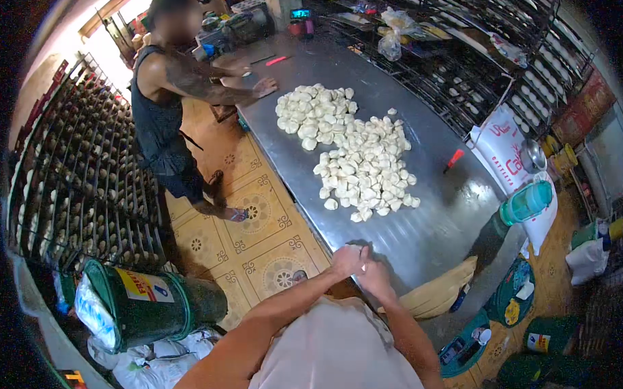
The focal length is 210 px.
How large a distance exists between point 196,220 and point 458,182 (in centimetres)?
189.5

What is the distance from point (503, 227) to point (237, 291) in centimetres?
171.6

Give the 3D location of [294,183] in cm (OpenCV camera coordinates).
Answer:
(-6.3, -4.2, 79.1)

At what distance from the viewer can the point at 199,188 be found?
4.175ft

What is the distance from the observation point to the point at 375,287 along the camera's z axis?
0.50 meters

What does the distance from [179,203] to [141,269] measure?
841 millimetres

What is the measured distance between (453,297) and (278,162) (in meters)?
0.84

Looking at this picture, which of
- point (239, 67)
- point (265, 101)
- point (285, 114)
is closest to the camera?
point (285, 114)

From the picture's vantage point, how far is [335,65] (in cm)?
109.4

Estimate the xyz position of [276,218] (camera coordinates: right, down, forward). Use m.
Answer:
(-0.263, 0.178, 1.565)

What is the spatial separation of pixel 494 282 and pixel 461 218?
352mm

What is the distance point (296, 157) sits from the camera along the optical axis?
32.68 inches

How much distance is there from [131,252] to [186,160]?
743 mm

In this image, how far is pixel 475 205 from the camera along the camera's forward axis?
2.143ft

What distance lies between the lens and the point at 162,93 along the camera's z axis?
954 millimetres

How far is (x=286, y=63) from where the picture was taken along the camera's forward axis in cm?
112.2

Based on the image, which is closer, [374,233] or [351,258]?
[351,258]

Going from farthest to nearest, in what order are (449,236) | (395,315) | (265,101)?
(265,101)
(449,236)
(395,315)

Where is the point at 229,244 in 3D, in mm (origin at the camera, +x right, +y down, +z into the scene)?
(-655, 399, 1541)

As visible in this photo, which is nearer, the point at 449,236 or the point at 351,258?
the point at 351,258

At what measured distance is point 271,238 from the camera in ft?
5.01

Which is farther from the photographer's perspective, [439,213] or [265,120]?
[265,120]

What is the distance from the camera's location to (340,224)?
0.70 m
